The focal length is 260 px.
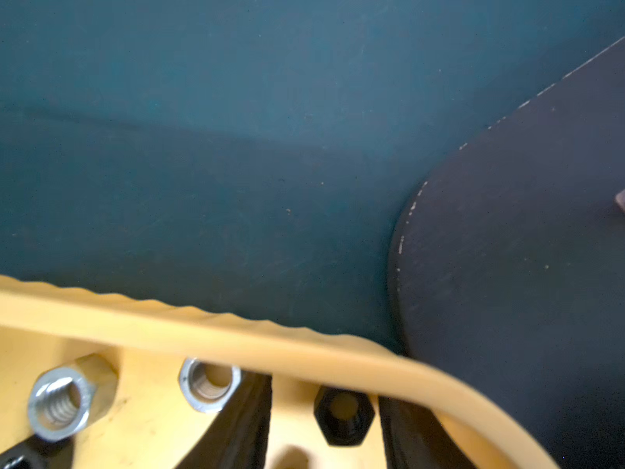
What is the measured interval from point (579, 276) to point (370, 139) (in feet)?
0.329

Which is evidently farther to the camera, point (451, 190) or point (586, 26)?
point (586, 26)

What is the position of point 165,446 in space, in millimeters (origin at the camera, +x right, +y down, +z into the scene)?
(-59, 79, 108)

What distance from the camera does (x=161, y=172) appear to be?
0.421ft

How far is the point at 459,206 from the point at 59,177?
18.6cm

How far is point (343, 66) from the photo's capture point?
0.437 feet

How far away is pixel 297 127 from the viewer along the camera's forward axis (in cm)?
12.9

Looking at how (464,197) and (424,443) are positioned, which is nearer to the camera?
(424,443)

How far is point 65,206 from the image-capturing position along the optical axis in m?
0.128

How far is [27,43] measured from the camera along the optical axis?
0.140m

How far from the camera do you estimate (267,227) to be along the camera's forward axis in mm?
124

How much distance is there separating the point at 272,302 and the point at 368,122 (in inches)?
3.66

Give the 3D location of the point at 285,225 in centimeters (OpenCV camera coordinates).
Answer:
(-1.2, -0.4, 12.4)

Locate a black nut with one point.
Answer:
[343, 413]

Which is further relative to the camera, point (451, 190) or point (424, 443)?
point (451, 190)

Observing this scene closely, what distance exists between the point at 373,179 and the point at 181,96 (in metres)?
0.103

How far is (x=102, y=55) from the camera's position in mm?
136

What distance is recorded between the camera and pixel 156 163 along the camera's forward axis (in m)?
0.129
